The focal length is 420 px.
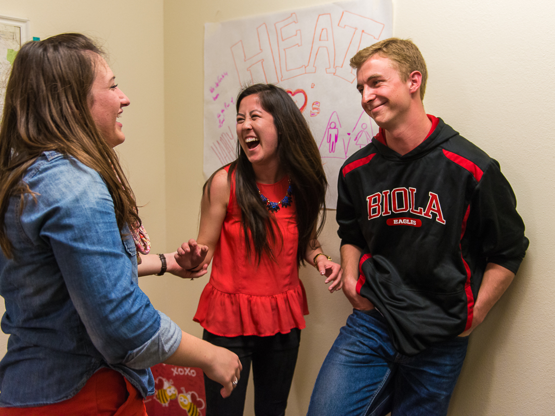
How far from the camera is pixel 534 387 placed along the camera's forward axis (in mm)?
1348

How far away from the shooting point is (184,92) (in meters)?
2.30

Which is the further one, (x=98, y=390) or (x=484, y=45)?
(x=484, y=45)

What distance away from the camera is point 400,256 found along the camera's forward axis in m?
1.32

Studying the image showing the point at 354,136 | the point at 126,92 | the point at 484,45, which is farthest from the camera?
the point at 126,92

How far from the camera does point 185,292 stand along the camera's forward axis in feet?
7.94

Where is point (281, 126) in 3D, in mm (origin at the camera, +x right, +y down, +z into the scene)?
(14, -295, 1522)

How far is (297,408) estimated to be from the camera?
6.55 ft

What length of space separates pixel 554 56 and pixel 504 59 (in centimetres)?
14

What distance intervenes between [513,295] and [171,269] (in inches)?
44.0

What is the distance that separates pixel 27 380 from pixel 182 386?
1.30 metres

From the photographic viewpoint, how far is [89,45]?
0.88 m

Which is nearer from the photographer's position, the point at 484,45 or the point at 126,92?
the point at 484,45

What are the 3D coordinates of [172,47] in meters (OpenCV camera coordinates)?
(-0.58, -0.89, 2.32)

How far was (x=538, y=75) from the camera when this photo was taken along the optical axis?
4.22 ft

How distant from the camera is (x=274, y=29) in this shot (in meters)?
1.87

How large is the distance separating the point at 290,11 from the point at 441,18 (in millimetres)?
651

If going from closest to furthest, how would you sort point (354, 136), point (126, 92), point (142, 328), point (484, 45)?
1. point (142, 328)
2. point (484, 45)
3. point (354, 136)
4. point (126, 92)

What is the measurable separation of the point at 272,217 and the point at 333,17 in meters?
0.85

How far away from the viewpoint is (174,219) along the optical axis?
2.44 meters

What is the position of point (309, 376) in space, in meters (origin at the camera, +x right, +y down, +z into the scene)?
(0.15, 0.79, 1.95)

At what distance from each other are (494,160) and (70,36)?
117 centimetres

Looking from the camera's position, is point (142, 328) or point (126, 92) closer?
point (142, 328)
